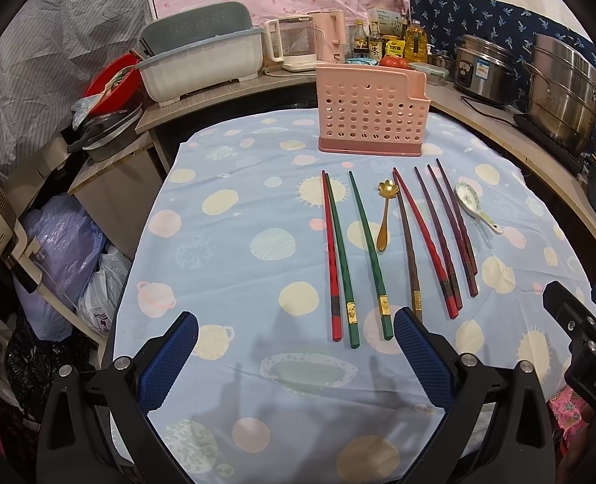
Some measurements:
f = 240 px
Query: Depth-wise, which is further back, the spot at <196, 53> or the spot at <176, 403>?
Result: spot at <196, 53>
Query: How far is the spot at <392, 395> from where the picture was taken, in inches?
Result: 5.7
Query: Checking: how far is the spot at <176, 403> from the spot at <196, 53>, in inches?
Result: 30.5
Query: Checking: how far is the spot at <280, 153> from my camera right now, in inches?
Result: 15.1
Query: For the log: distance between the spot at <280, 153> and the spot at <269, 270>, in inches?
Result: 9.1
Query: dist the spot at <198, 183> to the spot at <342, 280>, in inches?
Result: 10.5
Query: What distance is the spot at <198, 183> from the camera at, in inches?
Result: 13.6
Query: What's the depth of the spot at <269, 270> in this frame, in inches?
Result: 9.2
